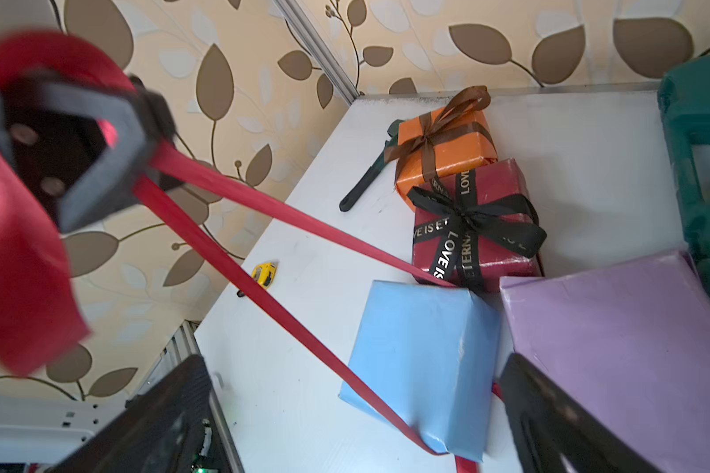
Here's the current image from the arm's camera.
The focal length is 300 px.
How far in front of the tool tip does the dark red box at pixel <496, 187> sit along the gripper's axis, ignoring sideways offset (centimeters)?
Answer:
About 26.7 centimeters, forward only.
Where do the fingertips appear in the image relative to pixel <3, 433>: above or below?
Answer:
In the image, the fingertips are above pixel <3, 433>.
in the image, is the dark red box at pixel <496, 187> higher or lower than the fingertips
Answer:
The dark red box at pixel <496, 187> is higher in the image.
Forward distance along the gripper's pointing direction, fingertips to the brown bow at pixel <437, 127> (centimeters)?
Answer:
Roughly 40.1 centimeters.
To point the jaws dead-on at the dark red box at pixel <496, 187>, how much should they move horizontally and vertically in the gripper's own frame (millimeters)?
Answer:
The alignment correction needed for the dark red box at pixel <496, 187> in the gripper frame is 174 millimeters right and 56 millimeters down.
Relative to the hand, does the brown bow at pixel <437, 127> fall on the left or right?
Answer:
From what I can see, right.
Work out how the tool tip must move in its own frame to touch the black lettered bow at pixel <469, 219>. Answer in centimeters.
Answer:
The TCP reaches the black lettered bow at pixel <469, 219> after a tool-frame translation of 13.7 centimeters right, 8.2 centimeters down and 24.2 centimeters forward.
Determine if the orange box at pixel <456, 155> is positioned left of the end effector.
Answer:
No.
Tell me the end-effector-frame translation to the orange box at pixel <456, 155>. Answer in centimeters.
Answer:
The TCP reaches the orange box at pixel <456, 155> after a tool-frame translation of 14.7 centimeters right, 4.3 centimeters down and 34.3 centimeters forward.
